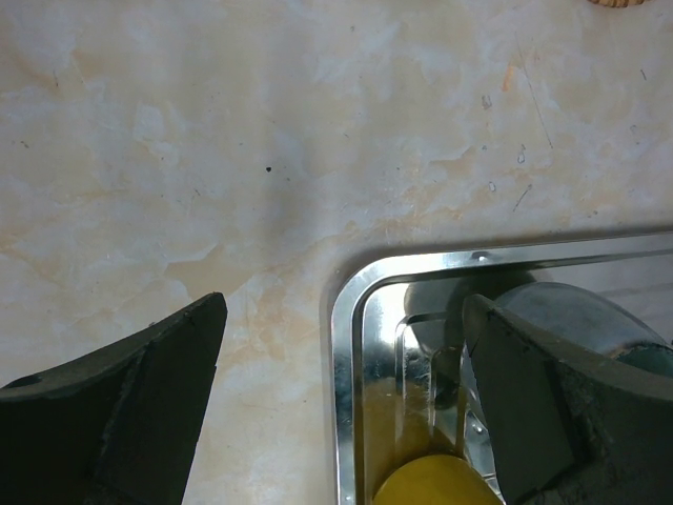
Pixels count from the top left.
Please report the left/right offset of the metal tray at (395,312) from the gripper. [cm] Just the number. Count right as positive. +3.0
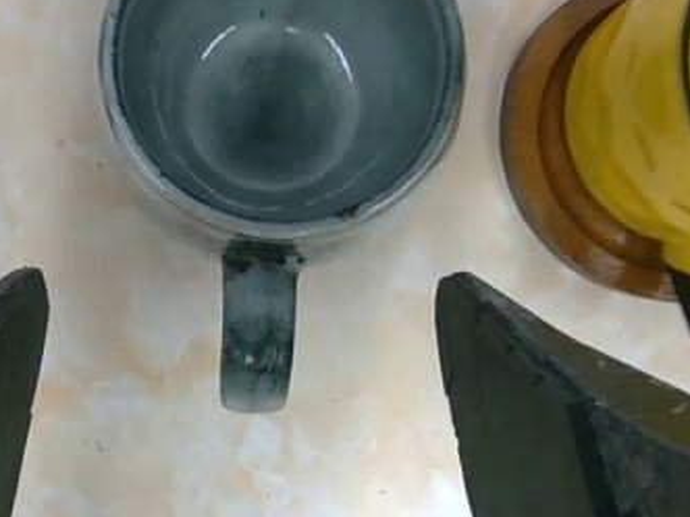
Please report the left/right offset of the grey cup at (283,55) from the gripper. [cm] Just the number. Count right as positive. +1.2
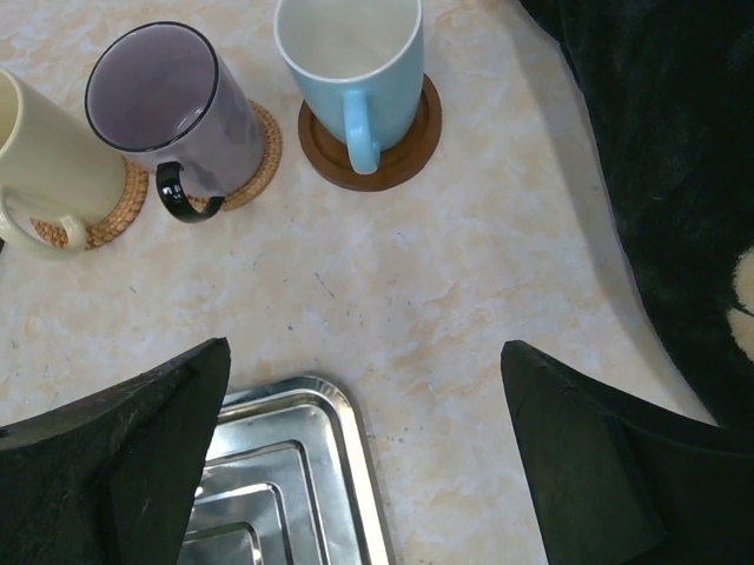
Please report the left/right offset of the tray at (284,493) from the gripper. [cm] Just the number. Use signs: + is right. -5.8
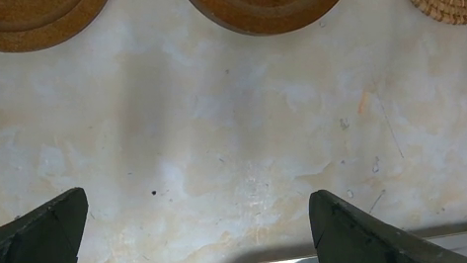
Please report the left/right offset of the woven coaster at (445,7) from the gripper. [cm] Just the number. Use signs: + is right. +15.1
